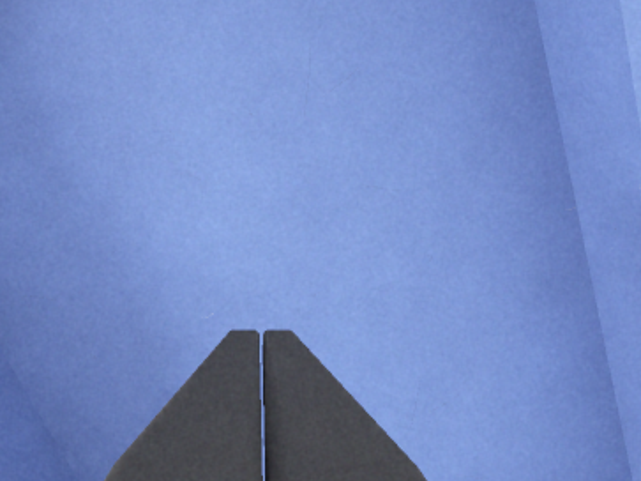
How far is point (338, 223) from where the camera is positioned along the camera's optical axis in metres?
0.189

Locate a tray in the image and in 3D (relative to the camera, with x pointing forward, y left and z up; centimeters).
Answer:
[241, 133], at (17.3, 2.5, 3.4)

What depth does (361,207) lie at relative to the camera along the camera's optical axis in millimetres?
187

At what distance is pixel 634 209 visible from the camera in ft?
0.511

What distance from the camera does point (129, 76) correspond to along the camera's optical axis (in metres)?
0.163

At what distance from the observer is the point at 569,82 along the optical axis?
163mm

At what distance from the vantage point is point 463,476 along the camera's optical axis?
0.785ft

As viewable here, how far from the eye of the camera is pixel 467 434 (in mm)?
230
